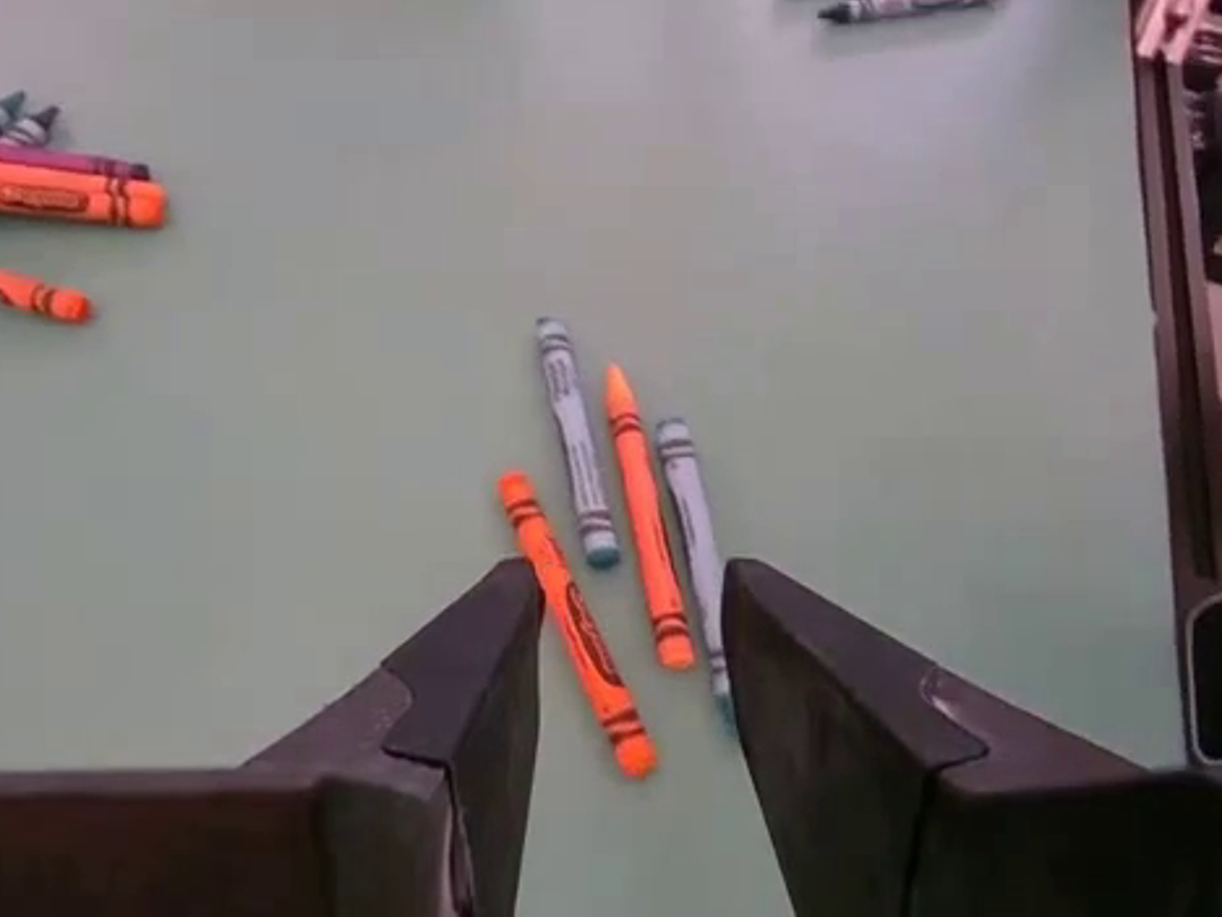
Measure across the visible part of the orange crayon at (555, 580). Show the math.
Physical span ≈ 8.5 cm
Edges: (506, 473), (645, 774)
Apparent span = √((645 - 506)² + (774 - 473)²) = 332 px
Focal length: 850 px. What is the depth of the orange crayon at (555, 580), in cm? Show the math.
Depth = focal length × physical span / apparent span = 850 × 8.5 / 332 = 21.8 cm
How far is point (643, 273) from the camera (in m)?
0.290
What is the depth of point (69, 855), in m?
0.036
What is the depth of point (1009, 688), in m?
0.217
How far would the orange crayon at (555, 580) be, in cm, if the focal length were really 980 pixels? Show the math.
Depth = focal length × physical span / apparent span = 980 × 8.5 / 332 = 25.1 cm
